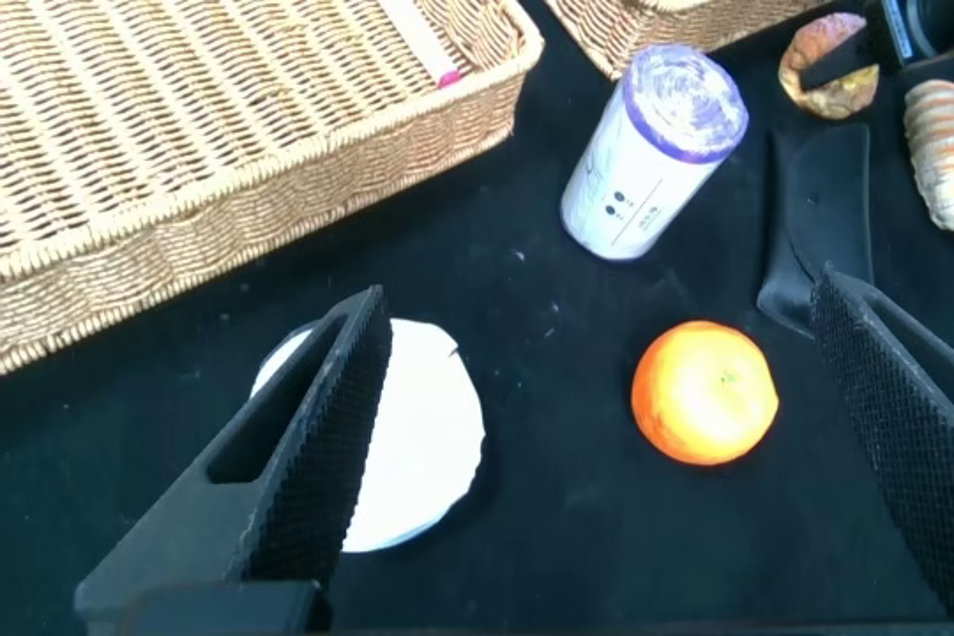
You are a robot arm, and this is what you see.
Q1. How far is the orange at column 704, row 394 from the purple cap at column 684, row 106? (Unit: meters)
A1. Around 0.137m.

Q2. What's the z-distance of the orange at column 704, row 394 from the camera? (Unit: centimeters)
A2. Depth: 28.1cm.

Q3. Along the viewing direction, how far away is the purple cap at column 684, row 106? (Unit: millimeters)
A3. Roughly 261mm from the viewpoint.

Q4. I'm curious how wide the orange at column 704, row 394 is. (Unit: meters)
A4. Probably around 0.071m.

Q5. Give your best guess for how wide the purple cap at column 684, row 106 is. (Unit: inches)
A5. That'd be about 2.4in.

